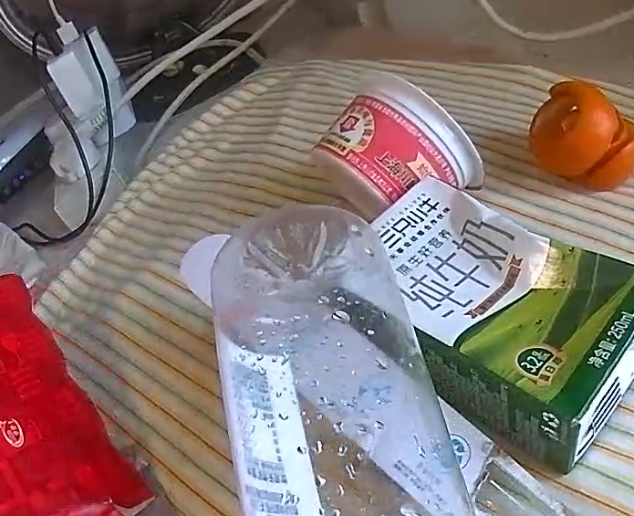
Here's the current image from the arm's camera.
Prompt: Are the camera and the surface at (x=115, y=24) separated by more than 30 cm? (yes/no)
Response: Yes

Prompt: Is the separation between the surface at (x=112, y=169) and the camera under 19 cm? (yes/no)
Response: No

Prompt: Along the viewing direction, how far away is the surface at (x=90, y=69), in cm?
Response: 39.7 cm

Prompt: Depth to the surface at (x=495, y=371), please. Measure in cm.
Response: 15.2 cm

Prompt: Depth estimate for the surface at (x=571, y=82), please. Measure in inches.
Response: 9.6 in

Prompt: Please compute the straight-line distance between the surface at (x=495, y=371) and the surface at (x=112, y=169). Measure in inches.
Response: 13.0 in

